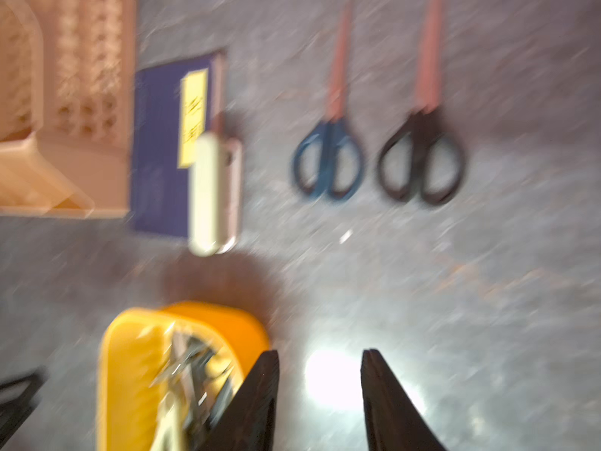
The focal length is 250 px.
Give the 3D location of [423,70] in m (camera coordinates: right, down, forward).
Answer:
(0.103, -0.121, 0.205)

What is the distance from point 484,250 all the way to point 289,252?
0.554ft

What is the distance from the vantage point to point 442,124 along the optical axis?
0.656 feet

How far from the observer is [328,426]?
9.52 inches

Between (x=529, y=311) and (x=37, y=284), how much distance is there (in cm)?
65.2

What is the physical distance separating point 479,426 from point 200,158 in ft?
1.05

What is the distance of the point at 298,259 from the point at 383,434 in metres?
0.19

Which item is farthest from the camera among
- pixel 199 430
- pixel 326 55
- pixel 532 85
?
pixel 199 430

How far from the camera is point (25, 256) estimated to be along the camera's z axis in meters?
0.45

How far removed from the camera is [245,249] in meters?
0.28

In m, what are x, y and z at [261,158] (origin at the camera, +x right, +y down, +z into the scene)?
(-0.040, -0.065, 0.269)

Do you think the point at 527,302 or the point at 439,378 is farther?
the point at 439,378

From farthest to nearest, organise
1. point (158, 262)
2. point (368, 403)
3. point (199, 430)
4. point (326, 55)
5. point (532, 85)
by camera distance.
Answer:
point (158, 262) > point (199, 430) > point (326, 55) > point (532, 85) > point (368, 403)

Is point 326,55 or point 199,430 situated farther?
point 199,430

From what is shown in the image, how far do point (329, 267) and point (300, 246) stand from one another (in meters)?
0.04

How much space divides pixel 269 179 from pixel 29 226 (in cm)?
45.5

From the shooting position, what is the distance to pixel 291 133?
0.838 feet

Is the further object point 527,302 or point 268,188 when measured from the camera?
point 268,188

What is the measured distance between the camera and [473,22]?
19.1cm

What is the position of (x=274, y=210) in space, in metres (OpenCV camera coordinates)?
(-0.026, -0.015, 0.264)

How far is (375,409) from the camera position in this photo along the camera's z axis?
2.93 inches

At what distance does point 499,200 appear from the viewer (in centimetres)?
18.5

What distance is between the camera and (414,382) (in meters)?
0.21
